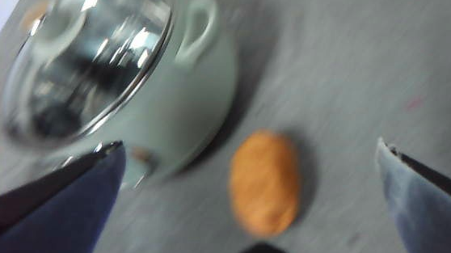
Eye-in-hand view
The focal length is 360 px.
- In this wrist photo, which way must the lid be shifted sideways to sit at the horizontal centre?
= right
- What lateral direction should the gripper take to retreat from the pot at (124, 61)?
= right
- Advancing 70 cm: do the gripper fingertips stop short of the lid?
= no
